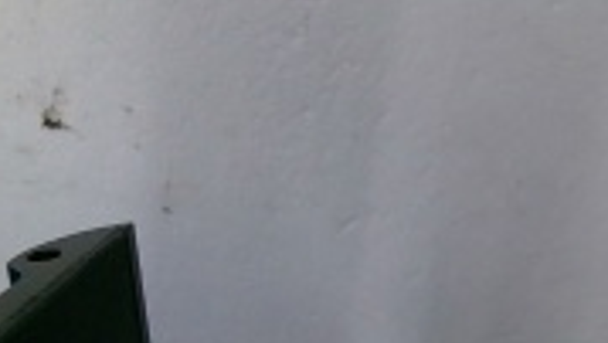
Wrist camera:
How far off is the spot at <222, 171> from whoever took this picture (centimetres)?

23.1 centimetres.

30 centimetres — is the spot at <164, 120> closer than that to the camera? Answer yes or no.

Yes.

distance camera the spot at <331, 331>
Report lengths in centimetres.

23.3 centimetres.

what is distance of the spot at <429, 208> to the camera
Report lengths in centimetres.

21.7 centimetres.

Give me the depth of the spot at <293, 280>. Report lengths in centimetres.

23.3 centimetres.

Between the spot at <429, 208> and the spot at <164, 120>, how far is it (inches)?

3.3 inches.

